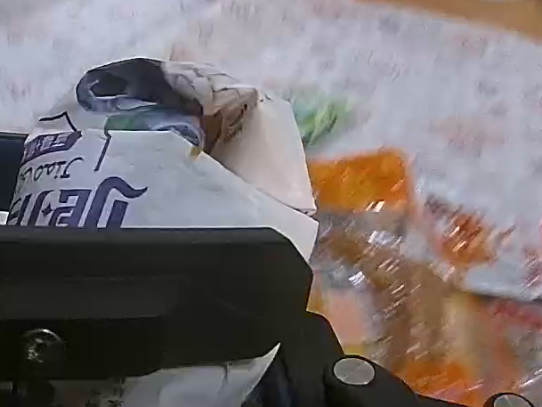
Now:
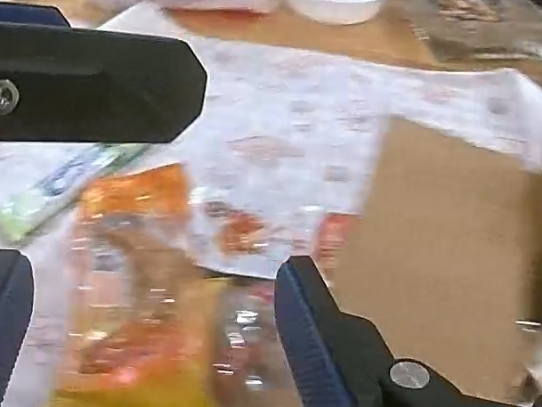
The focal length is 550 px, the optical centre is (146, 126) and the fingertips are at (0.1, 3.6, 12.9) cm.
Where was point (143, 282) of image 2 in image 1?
[386, 305]
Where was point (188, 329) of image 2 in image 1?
[465, 365]
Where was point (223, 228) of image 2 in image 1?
[446, 230]
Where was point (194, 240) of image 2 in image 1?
[425, 247]
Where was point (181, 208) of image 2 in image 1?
[402, 205]
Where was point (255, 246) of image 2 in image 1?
[486, 252]
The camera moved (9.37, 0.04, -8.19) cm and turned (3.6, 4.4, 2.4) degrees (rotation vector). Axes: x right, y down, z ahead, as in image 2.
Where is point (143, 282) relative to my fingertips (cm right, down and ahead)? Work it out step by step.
In image 1: (386, 305)
Lens distortion: too large to triangulate
Depth: about 28.9 cm
Right of the camera: about -0.2 cm
Down from the camera: about 8.4 cm
Offset = (right, down, depth) - fingertips = (-0.2, 8.4, 28.9) - (0.1, 3.6, 12.9) = (-0.3, 4.8, 16.0) cm
Would the fingertips close on that exact spot? no
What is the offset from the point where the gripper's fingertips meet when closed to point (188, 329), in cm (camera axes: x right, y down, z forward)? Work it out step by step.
In image 1: (465, 365)
Lens distortion: too large to triangulate
Depth: about 26.2 cm
Right of the camera: about 2.1 cm
Down from the camera: about 10.2 cm
Offset = (right, down, depth) - fingertips = (2.1, 10.2, 26.2) - (0.1, 3.6, 12.9) = (2.0, 6.6, 13.3) cm
Would the fingertips close on that exact spot? no
